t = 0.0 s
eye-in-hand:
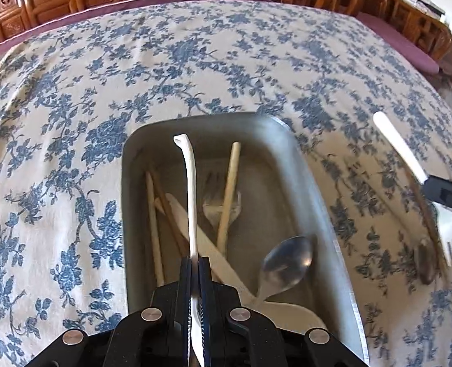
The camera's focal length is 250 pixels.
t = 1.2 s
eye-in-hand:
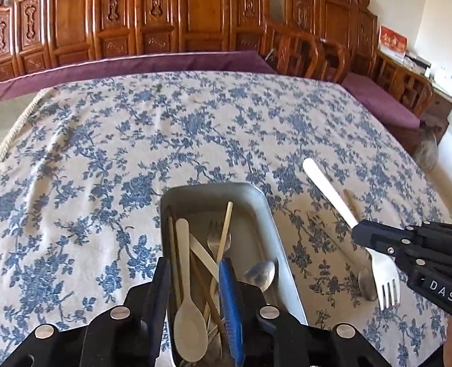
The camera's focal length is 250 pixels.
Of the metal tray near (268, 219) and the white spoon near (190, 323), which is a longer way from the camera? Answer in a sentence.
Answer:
Out of the metal tray near (268, 219) and the white spoon near (190, 323), the one further from the camera is the metal tray.
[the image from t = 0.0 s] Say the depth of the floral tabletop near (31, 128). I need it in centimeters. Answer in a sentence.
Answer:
The camera is separated from the floral tabletop near (31, 128) by 24.4 centimetres.
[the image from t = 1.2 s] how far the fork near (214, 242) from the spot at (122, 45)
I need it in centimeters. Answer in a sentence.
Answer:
The distance from the fork near (214, 242) to the spot at (122, 45) is 123.6 centimetres.
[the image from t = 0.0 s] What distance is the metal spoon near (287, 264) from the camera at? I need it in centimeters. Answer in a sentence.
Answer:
Relative to the camera, the metal spoon near (287, 264) sits at a depth of 15.1 centimetres.
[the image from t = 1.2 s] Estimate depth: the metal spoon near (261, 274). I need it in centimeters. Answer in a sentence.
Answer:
The distance between the lens and the metal spoon near (261, 274) is 24.9 centimetres.
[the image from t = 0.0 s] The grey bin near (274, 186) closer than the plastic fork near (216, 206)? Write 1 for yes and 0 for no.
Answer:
0
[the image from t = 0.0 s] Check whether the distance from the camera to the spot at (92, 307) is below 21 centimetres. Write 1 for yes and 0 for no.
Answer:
1
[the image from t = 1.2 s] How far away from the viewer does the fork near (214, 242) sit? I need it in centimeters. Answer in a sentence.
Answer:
The fork near (214, 242) lies at roughly 28.0 centimetres from the camera.
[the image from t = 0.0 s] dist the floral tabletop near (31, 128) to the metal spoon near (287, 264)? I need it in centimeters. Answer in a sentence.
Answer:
The Euclidean distance from the floral tabletop near (31, 128) to the metal spoon near (287, 264) measures 31.9 centimetres.
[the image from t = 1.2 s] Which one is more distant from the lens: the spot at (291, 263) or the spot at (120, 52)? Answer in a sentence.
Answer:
From the camera's viewpoint, the farther of the spot at (291, 263) and the spot at (120, 52) is the spot at (120, 52).
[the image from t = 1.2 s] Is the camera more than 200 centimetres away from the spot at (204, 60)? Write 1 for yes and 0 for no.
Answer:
0
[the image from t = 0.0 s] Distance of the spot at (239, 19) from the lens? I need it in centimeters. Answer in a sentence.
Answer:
The spot at (239, 19) lies at roughly 43.5 centimetres from the camera.
